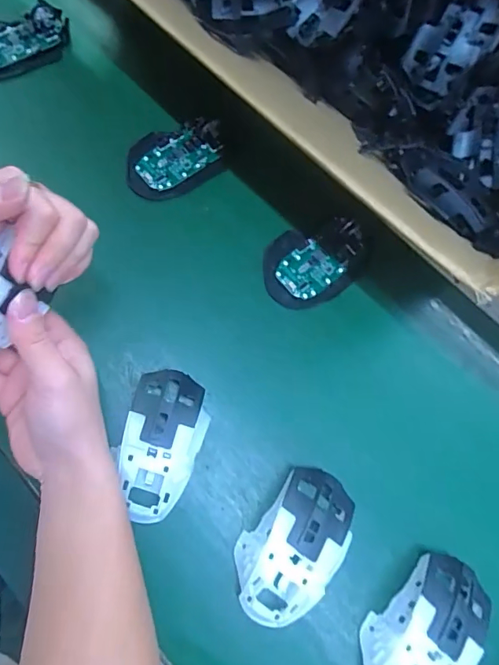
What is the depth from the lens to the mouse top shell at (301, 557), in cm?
35.7
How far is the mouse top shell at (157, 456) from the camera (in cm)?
37.6
